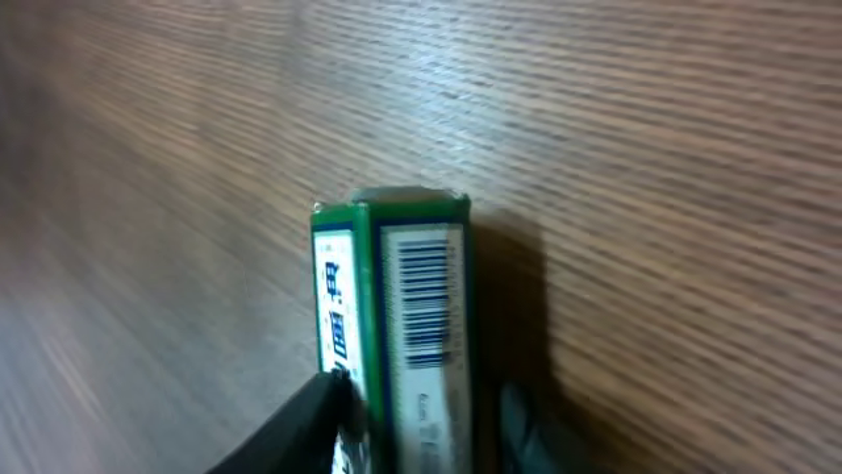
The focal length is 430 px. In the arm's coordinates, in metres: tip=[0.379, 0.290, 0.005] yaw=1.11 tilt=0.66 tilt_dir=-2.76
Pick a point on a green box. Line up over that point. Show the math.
Green box: pixel (396, 331)
Where the gripper would land: (415, 392)
Gap right in the picture ≈ 0.007 m, ignoring height (the point only appears left of the landing spot because of the viewpoint)
Gap up in the picture ≈ 0.018 m
Picture right, in the arm's axes = (cos(yaw), sin(yaw)) = (cos(1.11), sin(1.11)) = (0.445, 0.896)
Picture up, in the arm's axes = (-sin(yaw), cos(yaw)) = (-0.896, 0.445)
Move = gap right × picture right + gap up × picture up = 0.007 × (0.445, 0.896) + 0.018 × (-0.896, 0.445) = (-0.013, 0.014) m
Goal = tip + move = (0.379, 0.290) + (-0.013, 0.014) = (0.366, 0.304) m
Length of the move = √((-0.013)² + 0.014²) = 0.019 m
Already lined up (within 0.02 m)? 0.019 < 0.02, so yes
